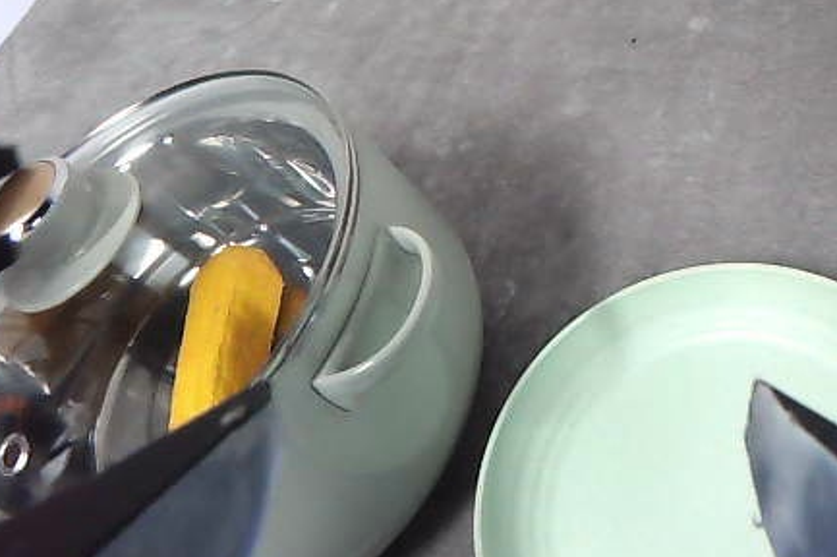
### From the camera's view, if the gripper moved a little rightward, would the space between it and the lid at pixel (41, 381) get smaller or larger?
larger

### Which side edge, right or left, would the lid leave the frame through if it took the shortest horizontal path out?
left

